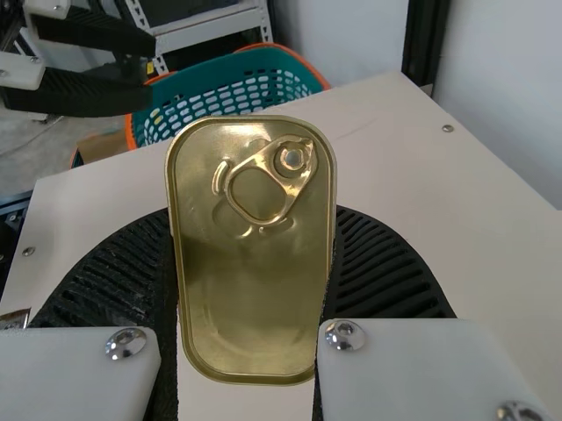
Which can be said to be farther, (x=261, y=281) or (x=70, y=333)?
(x=261, y=281)

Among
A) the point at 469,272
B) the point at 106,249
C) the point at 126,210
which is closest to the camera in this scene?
the point at 106,249

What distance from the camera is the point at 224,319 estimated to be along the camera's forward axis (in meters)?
0.11

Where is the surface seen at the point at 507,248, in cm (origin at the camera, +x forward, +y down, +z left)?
(33.3, 3.8, -22.0)

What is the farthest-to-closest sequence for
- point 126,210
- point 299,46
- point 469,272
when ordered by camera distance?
point 299,46 > point 126,210 > point 469,272

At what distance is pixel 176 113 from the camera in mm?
759

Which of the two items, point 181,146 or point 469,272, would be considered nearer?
point 181,146

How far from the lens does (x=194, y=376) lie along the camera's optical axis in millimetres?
307

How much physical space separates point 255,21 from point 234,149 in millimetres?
1138

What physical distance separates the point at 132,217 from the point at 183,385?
0.24 meters

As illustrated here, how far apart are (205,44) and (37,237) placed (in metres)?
0.88

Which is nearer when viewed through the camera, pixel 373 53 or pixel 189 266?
pixel 189 266

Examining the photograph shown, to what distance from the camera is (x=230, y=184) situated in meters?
0.10

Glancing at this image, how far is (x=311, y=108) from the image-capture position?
1.757 feet

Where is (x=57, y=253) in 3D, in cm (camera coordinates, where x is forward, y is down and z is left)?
(43.9, 5.5, 28.8)

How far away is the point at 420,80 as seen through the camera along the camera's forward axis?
53.5cm

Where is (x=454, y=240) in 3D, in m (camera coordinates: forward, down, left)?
(0.349, 0.031, -0.175)

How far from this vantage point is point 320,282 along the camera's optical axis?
10.5 cm

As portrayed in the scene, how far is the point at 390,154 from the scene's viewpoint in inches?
17.57

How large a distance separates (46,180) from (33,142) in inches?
63.57

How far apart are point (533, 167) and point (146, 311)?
0.47 metres

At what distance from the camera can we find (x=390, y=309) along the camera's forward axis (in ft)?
0.25

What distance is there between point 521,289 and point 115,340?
0.35 metres
